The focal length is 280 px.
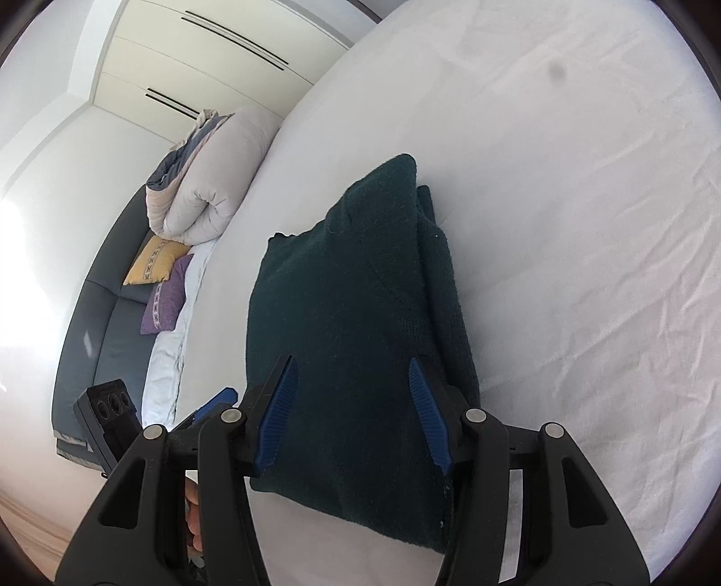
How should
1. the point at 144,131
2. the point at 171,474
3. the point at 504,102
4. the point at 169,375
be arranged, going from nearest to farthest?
the point at 171,474
the point at 504,102
the point at 169,375
the point at 144,131

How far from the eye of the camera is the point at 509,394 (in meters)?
0.140

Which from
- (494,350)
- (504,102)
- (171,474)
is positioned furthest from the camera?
(504,102)

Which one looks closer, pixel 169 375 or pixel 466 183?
pixel 466 183

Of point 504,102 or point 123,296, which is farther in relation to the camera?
point 123,296

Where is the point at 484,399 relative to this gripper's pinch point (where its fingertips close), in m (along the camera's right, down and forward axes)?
(0.081, 0.030, 0.023)

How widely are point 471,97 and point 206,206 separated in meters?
1.286

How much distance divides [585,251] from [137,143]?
128.04 inches

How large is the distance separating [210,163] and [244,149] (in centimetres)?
18.4

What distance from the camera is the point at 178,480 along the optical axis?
53mm

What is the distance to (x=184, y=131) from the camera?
2.143 m

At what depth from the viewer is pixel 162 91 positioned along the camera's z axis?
165.6 cm

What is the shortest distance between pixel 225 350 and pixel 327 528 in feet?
1.472

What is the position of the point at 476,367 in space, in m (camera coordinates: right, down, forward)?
(0.080, 0.049, 0.164)

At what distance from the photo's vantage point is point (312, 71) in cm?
174.7

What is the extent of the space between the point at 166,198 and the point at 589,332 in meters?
1.544

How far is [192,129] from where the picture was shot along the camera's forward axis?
1.203 m

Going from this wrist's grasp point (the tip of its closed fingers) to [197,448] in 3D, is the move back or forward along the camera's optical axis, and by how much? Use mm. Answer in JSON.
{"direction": "back", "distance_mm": 70}

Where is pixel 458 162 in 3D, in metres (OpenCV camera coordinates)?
(0.102, -0.125, 0.233)

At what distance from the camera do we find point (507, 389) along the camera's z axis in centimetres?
14.2

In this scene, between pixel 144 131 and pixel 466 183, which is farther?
pixel 144 131

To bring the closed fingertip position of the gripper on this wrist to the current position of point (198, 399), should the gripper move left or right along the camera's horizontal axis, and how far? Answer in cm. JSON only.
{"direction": "left", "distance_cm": 41.8}

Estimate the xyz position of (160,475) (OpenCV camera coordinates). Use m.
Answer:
(-0.048, 0.046, 0.046)

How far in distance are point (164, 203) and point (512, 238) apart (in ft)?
4.960

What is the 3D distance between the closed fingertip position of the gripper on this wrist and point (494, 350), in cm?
9.3

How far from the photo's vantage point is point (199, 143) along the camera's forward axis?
1.093 m

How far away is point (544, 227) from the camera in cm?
15.4
